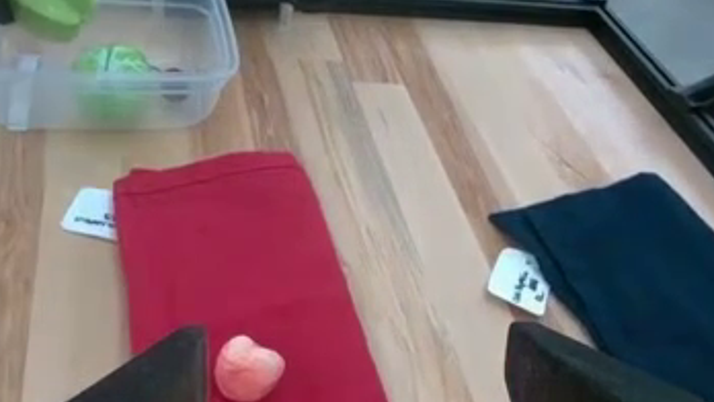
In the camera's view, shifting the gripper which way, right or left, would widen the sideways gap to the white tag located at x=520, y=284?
left
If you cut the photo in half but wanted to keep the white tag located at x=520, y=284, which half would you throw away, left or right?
left
